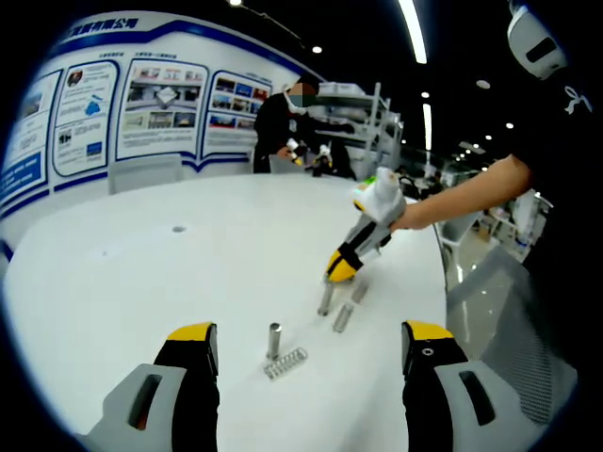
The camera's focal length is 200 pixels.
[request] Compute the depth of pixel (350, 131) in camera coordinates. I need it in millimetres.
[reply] 2317 millimetres
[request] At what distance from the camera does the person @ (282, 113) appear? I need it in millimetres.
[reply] 1371 millimetres
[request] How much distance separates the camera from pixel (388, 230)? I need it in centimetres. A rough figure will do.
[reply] 29 centimetres
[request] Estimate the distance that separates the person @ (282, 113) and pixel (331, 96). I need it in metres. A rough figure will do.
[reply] 1.43 metres
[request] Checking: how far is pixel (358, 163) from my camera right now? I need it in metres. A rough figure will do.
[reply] 2.57 metres
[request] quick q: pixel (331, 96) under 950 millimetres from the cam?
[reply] No
